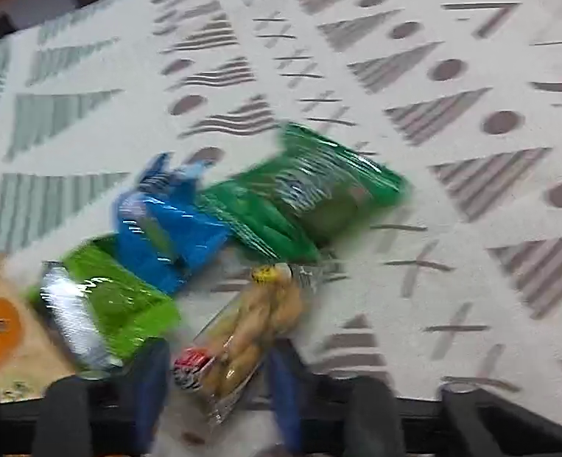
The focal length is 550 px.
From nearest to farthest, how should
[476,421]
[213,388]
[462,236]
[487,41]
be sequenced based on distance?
[476,421]
[213,388]
[462,236]
[487,41]

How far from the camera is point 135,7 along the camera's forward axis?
1.291ft

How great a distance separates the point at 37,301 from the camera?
16.8 cm

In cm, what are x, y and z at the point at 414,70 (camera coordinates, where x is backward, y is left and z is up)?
(-24.9, -6.5, 7.4)

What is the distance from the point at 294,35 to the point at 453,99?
0.367 ft

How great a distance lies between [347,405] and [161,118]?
0.208 metres

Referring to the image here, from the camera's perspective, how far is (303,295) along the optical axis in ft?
0.544

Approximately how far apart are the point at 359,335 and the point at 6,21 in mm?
1930

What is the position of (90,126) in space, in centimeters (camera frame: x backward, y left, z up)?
(-27.9, 10.1, 5.5)

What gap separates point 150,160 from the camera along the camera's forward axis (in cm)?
24.6

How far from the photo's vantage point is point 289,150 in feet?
0.645

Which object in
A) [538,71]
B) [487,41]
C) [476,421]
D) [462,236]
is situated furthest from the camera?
[487,41]

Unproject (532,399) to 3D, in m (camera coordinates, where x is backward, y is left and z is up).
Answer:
(-0.133, -0.069, -0.046)

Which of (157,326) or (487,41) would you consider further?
(487,41)

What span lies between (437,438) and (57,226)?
0.190 meters

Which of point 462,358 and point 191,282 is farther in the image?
point 191,282

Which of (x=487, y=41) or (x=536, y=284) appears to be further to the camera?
(x=487, y=41)

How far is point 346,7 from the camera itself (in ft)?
1.014

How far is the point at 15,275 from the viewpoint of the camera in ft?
0.684

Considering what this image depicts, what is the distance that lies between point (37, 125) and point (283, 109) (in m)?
0.149

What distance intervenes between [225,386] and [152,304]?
0.046 m

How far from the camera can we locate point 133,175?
24.0cm

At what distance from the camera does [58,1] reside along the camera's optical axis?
1884 mm
